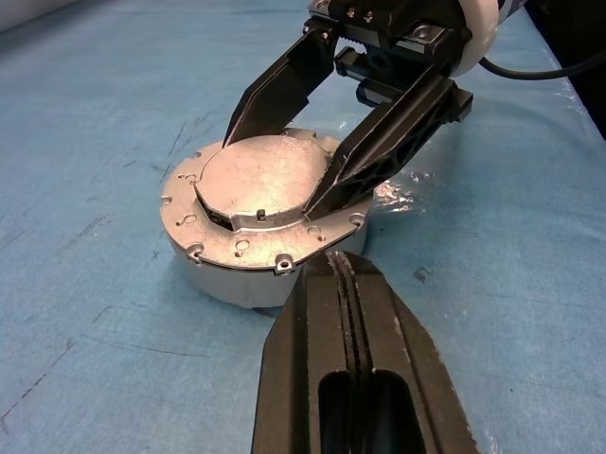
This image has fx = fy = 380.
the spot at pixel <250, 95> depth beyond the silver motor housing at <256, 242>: 2.6 cm
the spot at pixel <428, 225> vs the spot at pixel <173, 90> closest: the spot at pixel <428, 225>
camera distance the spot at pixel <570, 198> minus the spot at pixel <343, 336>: 13.0 cm
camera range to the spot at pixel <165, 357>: 15.4 cm
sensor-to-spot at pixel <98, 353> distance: 15.7 cm
